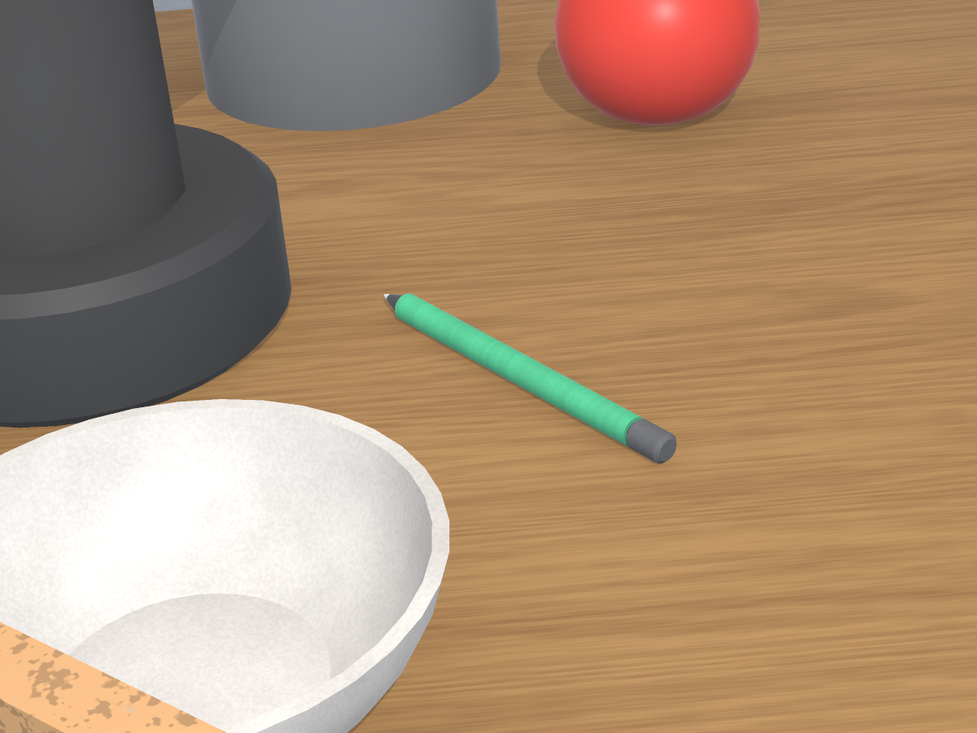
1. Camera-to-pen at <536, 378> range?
That's 0.372 m.
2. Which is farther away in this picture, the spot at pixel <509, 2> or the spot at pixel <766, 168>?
The spot at pixel <509, 2> is further away.
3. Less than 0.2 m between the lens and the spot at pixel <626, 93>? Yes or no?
no
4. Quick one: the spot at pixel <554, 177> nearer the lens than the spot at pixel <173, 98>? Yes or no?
yes
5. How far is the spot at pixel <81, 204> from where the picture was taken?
0.374 m, roughly.
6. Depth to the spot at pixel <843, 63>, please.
The spot at pixel <843, 63> sits about 0.543 m away.
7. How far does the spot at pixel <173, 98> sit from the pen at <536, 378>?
Best guess: 0.236 m.
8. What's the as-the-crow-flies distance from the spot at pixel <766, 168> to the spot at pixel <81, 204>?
About 0.203 m.
